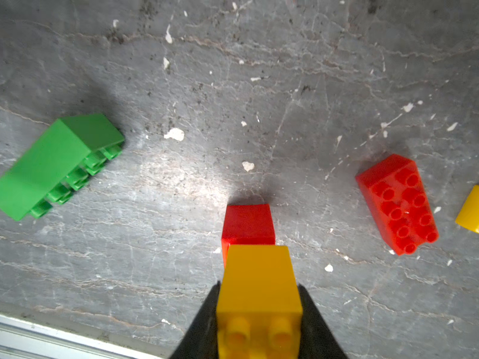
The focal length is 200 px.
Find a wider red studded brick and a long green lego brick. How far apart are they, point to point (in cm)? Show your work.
Wider red studded brick: at (389, 183), depth ≈ 13.3 cm
Long green lego brick: at (68, 155), depth ≈ 10.3 cm
Gap across the image ≈ 18.4 cm
Depth gap = 13.3 - 10.3 = 3.0 cm
Distance = sqrt(gap across the image^2 + depth gap^2) = sqrt(18.4^2 + 3.0^2) = 18.6 cm
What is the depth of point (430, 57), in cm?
12.4
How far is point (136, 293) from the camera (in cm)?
17.4
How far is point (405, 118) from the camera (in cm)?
13.7
